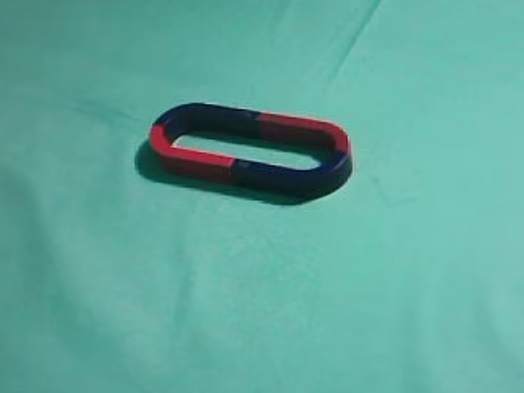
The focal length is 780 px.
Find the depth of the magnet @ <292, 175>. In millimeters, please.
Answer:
545mm or so.
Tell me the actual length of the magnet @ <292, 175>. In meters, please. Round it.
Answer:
Roughly 0.15m at its longest.
